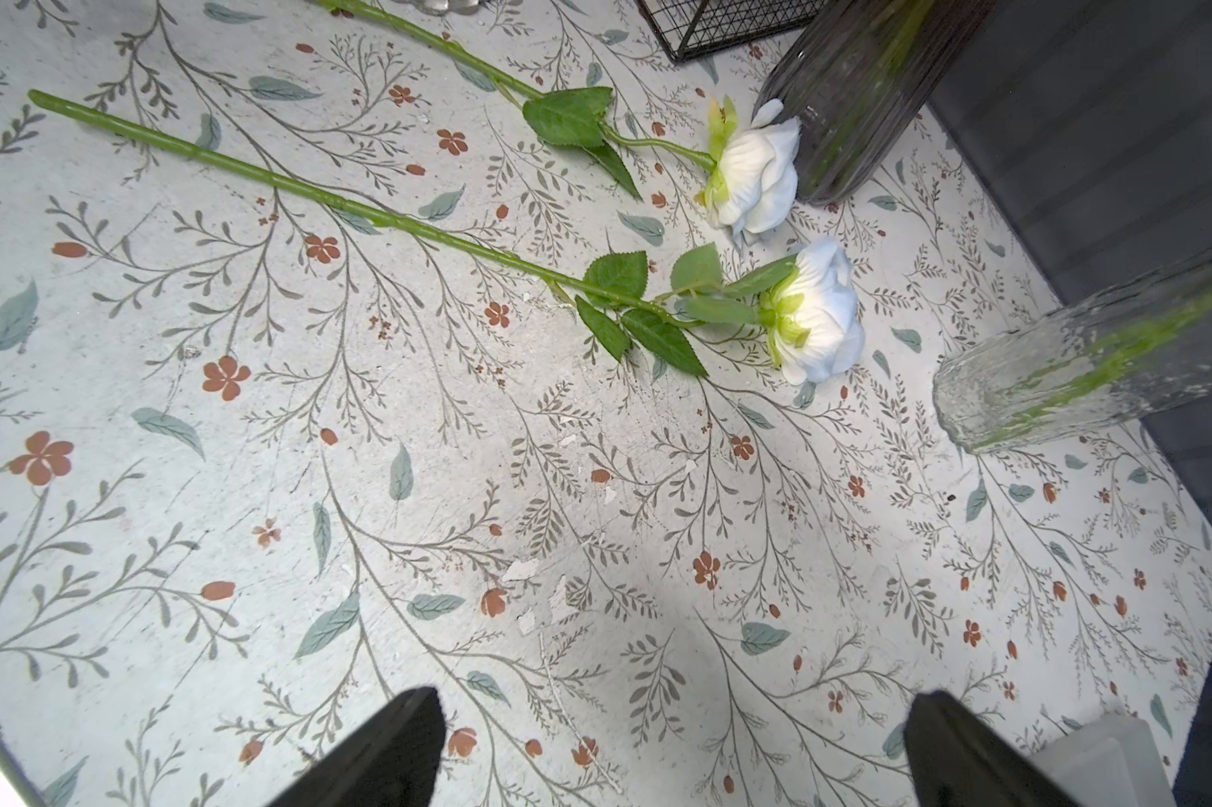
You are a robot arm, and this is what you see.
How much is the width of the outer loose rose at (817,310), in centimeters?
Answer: Around 5.1cm
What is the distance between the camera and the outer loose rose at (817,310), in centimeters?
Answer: Around 30.0cm
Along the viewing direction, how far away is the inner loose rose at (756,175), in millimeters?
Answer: Around 300mm
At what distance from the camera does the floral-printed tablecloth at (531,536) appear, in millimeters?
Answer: Around 257mm
